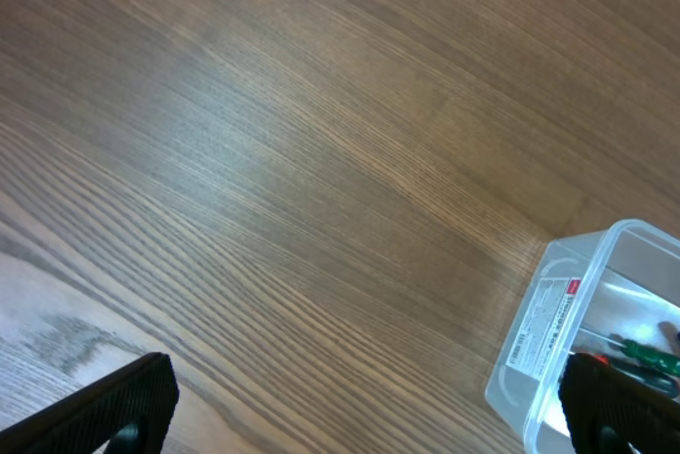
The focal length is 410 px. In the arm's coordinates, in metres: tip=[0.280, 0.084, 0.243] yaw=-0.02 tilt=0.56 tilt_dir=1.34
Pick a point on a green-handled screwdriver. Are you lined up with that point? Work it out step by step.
Green-handled screwdriver: pixel (664, 361)
Spot straight below the gripper: (330, 294)
Gap right in the image ≈ 0.304 m
Gap up in the image ≈ -0.060 m
Image right, in the arm's axes = (cos(yaw), sin(yaw)) = (cos(-0.02), sin(-0.02)) = (1.000, -0.020)
Image up, in the arm's axes = (-sin(yaw), cos(yaw)) = (0.020, 1.000)
Move = gap right × image right + gap up × image up = 0.304 × (1.000, -0.020) + (-0.060) × (0.020, 1.000) = (0.303, -0.066) m
Target = tip + move = (0.280, 0.084) + (0.303, -0.066) = (0.583, 0.018) m
Distance to move = √(0.303² + (-0.066)²) = 0.310 m
Lined up (within 0.02 m)? 0.310 ≥ 0.02, so no
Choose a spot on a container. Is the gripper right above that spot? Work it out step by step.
Container: pixel (625, 284)
Spot straight below the gripper: (330, 294)
Gap right in the image ≈ 0.279 m
Gap up in the image ≈ 0.009 m
Image right, in the arm's axes = (cos(yaw), sin(yaw)) = (cos(-0.02), sin(-0.02)) = (1.000, -0.020)
Image up, in the arm's axes = (-sin(yaw), cos(yaw)) = (0.020, 1.000)
Move = gap right × image right + gap up × image up = 0.279 × (1.000, -0.020) + 0.009 × (0.020, 1.000) = (0.279, 0.003) m
Target = tip + move = (0.280, 0.084) + (0.279, 0.003) = (0.559, 0.087) m
Distance to move = √(0.279² + 0.003²) = 0.279 m
Lined up (within 0.02 m)? 0.279 ≥ 0.02, so no
